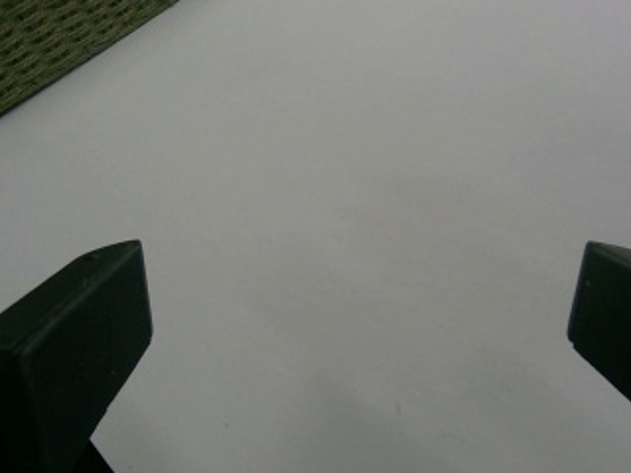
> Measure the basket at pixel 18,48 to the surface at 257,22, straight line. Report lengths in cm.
20.2
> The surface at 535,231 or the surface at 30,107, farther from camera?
surface at 30,107
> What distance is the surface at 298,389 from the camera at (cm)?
19.9
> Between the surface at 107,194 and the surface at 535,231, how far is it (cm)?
27.0
